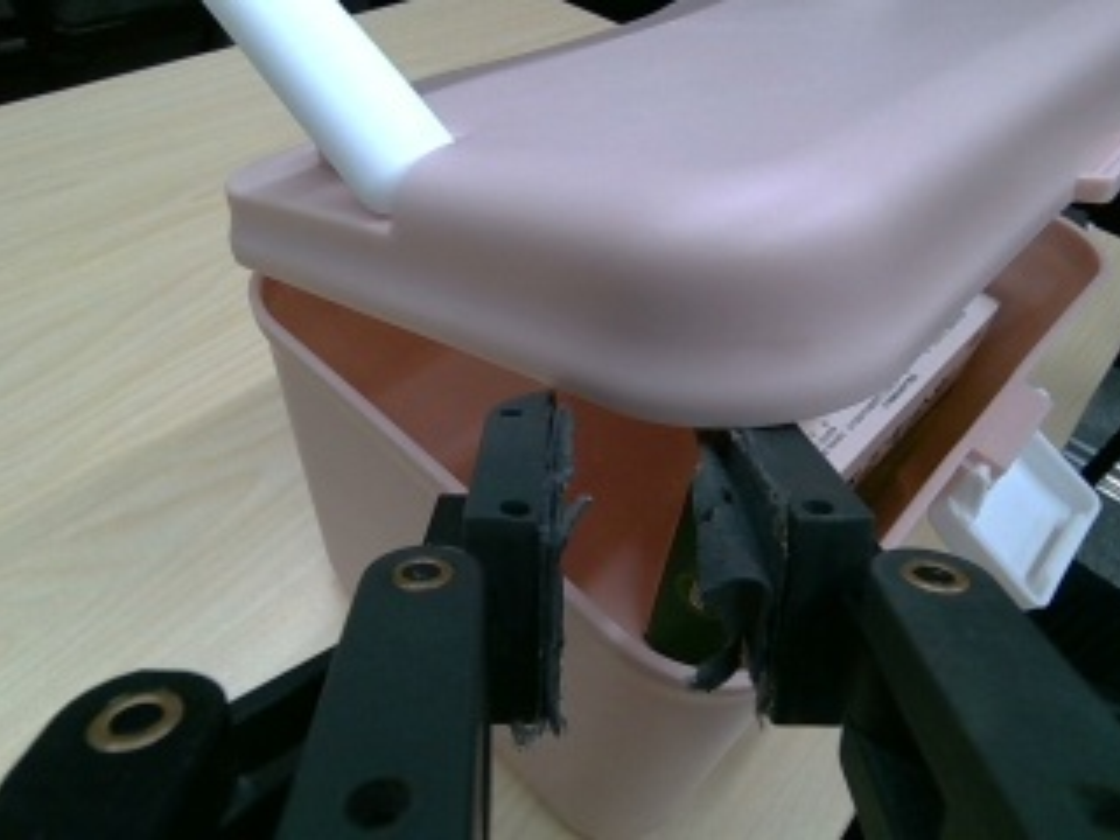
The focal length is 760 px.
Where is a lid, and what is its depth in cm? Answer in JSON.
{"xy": [729, 194], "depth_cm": 9.1}
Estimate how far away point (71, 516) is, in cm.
27.9
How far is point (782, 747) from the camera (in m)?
0.247
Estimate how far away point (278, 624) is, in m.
0.259
